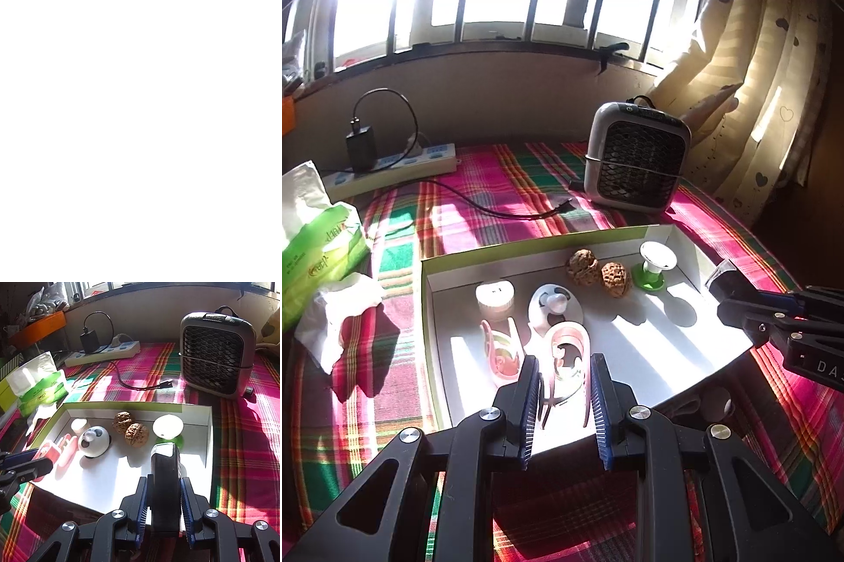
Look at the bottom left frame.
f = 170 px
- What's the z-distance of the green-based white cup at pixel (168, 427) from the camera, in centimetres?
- That's 18.3 cm.
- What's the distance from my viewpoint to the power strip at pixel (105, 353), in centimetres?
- The depth is 40.3 cm.
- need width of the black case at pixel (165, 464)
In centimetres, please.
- About 1.8 cm, judging by the image.
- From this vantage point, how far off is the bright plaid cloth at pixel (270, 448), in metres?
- Close to 0.190 m.
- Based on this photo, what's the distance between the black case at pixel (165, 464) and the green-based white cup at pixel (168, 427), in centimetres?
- My estimate is 7.8 cm.
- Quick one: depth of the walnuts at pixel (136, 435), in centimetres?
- About 19.6 cm.
